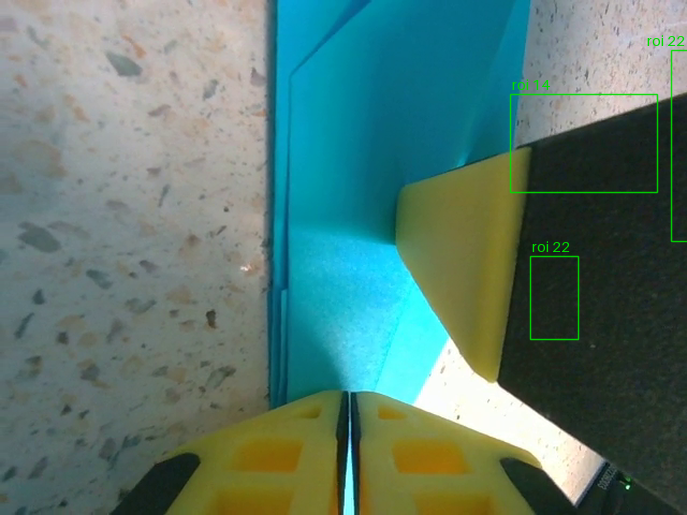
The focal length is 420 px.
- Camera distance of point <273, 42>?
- 0.072 m.
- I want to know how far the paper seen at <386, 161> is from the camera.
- 0.096 m.
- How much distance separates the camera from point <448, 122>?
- 0.109 m.
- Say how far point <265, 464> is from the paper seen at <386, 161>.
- 0.067 m.
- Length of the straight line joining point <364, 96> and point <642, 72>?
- 0.203 m.
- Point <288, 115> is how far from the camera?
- 0.077 m.
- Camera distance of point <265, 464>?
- 0.070 m.
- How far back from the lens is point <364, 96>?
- 0.088 m.
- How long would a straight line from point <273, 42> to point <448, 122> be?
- 0.054 m.
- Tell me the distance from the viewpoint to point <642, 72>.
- 0.212 m.
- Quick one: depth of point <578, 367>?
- 0.053 m.
